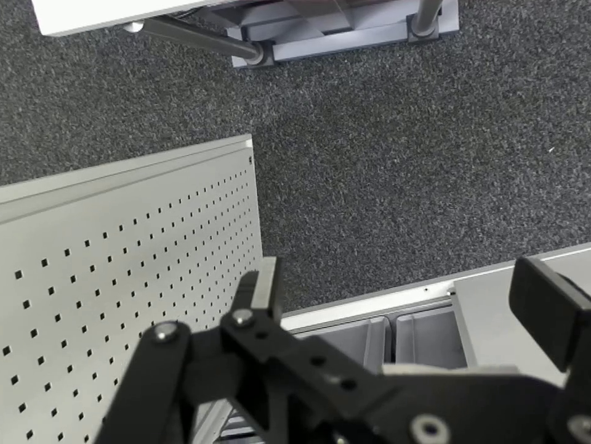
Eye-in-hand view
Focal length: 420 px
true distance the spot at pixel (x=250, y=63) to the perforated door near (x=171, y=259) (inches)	23.0
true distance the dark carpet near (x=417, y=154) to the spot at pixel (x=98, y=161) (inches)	41.8
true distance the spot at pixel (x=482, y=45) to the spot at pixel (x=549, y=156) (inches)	13.9
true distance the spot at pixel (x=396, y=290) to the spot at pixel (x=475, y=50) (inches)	28.6
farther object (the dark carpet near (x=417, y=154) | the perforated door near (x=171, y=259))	dark carpet
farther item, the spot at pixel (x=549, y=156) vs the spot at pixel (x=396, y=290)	spot at pixel (x=396, y=290)
